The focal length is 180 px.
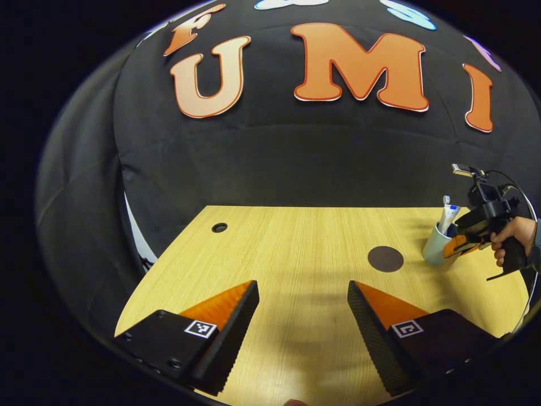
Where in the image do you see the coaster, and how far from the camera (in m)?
(385, 259), 0.376 m

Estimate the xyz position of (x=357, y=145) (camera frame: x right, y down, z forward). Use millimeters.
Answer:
(242, -191, 452)

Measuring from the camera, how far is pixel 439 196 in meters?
0.467

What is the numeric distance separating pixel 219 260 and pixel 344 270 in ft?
1.071

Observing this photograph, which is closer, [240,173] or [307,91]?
[307,91]

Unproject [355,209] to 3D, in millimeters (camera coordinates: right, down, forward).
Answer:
(299, 26, 583)

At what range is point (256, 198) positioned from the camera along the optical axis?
65.1 cm

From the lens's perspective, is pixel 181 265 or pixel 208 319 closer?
pixel 208 319

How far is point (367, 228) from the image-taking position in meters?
0.492

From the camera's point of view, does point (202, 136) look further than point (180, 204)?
No

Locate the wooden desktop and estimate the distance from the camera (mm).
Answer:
[292,248], 470 mm

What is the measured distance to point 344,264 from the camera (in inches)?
15.46

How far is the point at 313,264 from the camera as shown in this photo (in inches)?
15.95

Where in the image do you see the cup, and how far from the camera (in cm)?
(435,248), 29.3 cm

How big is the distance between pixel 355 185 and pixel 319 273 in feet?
1.121

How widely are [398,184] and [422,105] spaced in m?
0.323

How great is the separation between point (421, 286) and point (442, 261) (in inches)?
4.37

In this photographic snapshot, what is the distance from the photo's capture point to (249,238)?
53.2 centimetres

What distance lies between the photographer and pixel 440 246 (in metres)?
0.277

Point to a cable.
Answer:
(523, 198)

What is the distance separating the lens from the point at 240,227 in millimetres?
583
